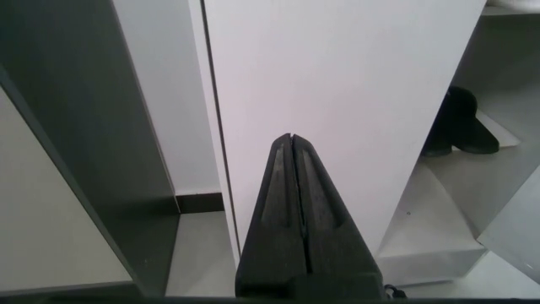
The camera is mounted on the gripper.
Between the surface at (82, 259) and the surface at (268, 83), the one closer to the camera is the surface at (268, 83).
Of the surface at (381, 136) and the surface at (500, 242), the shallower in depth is the surface at (381, 136).
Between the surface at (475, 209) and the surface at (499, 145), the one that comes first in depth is the surface at (499, 145).
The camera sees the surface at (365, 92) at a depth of 283 millimetres.
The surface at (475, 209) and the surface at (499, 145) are 180 millimetres apart.
